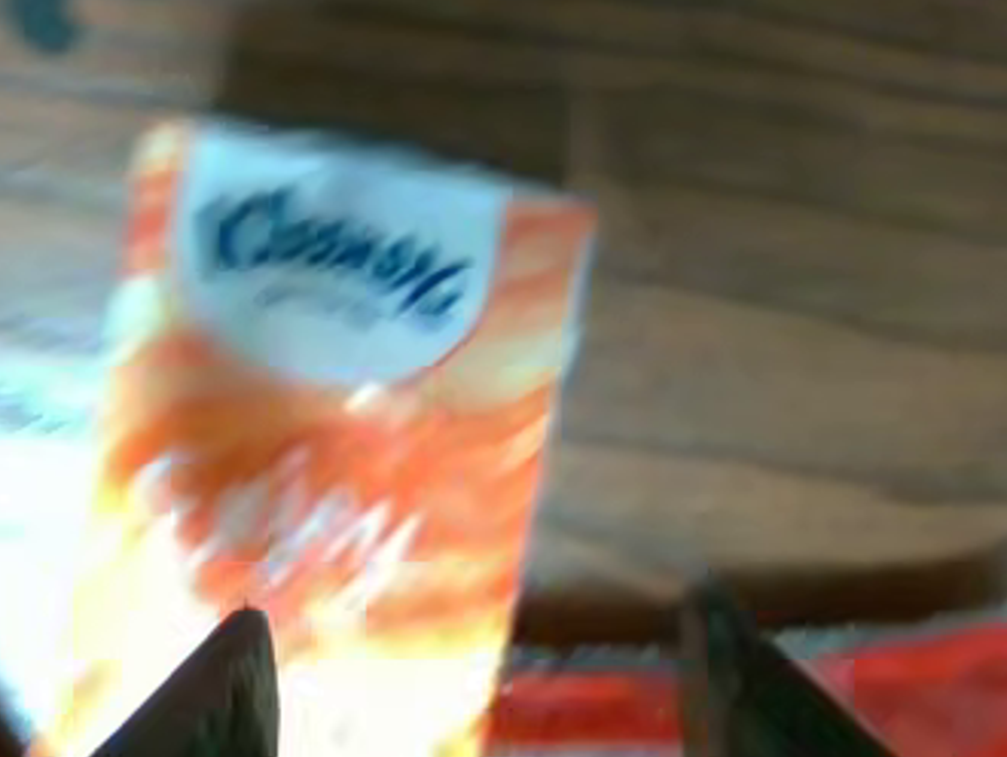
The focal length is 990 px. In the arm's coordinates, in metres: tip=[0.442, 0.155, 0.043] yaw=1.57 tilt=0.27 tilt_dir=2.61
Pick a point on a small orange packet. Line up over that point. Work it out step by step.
Small orange packet: at (346, 309)
Going straight down, the gripper lands at: (427, 580)
Error right in the picture: about -0.009 m
Error up in the picture: about 0.033 m
Picture right, in the arm's axes = (cos(yaw), sin(yaw)) = (cos(1.57), sin(1.57)) = (0.001, 1.000)
Picture up, in the arm's axes = (-sin(yaw), cos(yaw)) = (-1.000, 0.001)
Move = error right * picture right + error up * picture up = -0.009 * (0.001, 1.000) + 0.033 * (-1.000, 0.001) = (-0.033, -0.009) m
New position = tip + move = (0.442, 0.155) + (-0.033, -0.009) = (0.409, 0.146) m
Length of the move = sqrt((-0.033)^2 + (-0.009)^2) = 0.034 m
Already lined up (within 0.02 m)? 0.034 >= 0.02, so no
